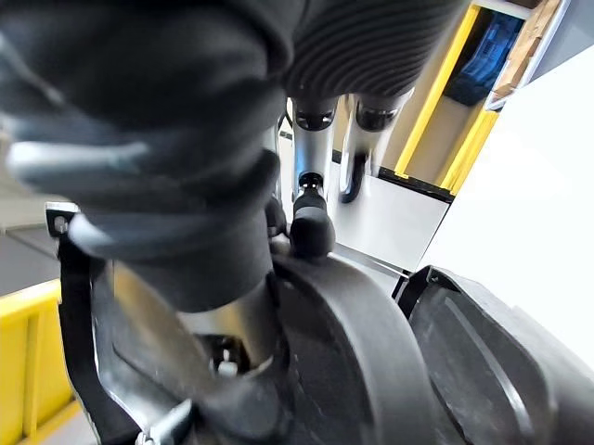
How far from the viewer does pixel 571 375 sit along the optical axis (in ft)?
0.369

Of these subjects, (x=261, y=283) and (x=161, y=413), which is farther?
(x=161, y=413)

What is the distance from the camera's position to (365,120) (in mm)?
109

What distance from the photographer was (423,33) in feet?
0.206

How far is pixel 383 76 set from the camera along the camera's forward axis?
7.1 centimetres

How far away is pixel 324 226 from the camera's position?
10.2 cm

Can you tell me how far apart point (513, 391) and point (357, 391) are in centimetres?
9.9

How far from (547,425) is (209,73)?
0.155 m

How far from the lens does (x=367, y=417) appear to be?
0.075 meters

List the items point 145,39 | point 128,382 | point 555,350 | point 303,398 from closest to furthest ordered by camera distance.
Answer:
1. point 145,39
2. point 303,398
3. point 555,350
4. point 128,382

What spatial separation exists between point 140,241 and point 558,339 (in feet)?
0.615

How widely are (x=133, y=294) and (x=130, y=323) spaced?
0.090 meters

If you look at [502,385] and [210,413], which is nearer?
[210,413]

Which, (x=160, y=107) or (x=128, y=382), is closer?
(x=160, y=107)

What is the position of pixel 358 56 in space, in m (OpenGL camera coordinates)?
(0.016, 0.040, -0.062)

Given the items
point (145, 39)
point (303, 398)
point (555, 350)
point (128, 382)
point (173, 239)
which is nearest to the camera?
point (145, 39)

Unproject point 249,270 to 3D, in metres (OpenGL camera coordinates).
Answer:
(-0.011, -0.010, -0.075)

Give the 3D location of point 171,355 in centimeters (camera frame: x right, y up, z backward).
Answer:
(-3.9, -4.1, -9.4)

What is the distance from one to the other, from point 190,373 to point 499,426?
0.136 meters

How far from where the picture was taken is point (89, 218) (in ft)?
0.203

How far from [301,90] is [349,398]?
0.084 meters

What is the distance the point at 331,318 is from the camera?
73mm

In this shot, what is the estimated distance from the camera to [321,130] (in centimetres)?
13.0
